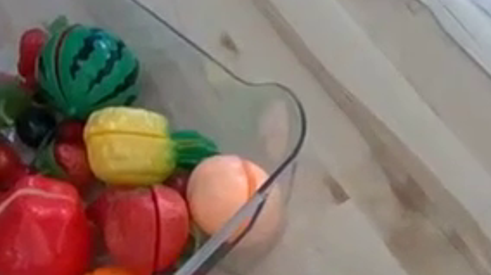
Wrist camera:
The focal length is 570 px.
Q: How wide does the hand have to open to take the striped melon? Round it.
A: about 6cm
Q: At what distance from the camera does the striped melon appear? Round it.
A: about 34cm
